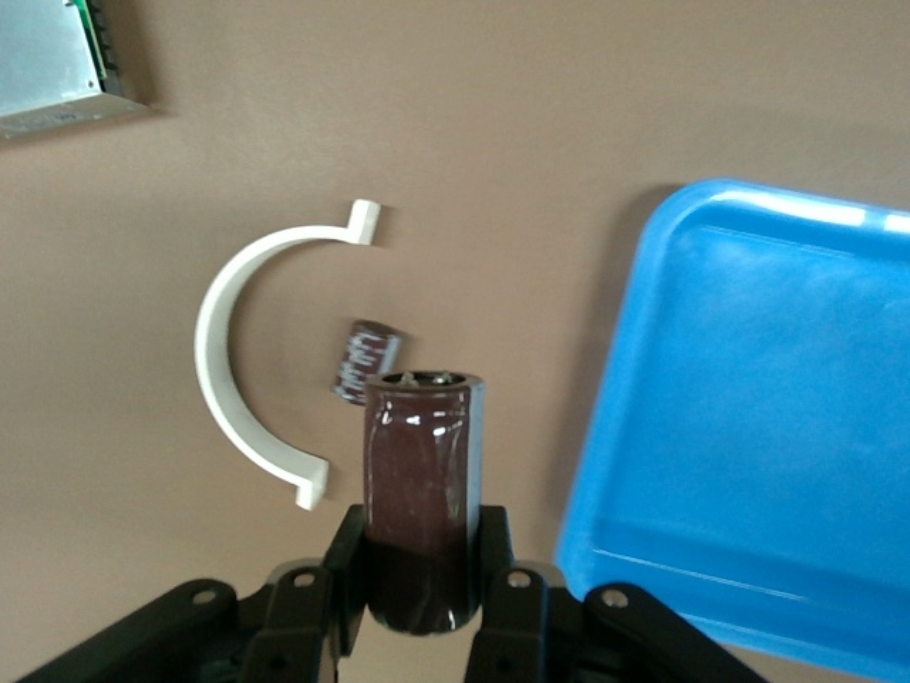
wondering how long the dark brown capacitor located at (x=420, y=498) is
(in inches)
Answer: approximately 2.5 inches
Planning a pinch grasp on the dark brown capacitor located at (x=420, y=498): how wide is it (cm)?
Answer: approximately 3.0 centimeters
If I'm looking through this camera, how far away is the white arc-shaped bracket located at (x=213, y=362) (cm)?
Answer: approximately 34.8 centimeters
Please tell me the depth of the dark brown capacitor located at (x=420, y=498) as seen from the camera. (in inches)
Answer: approximately 5.2 inches
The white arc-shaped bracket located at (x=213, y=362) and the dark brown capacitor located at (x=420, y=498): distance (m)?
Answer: approximately 0.262 meters
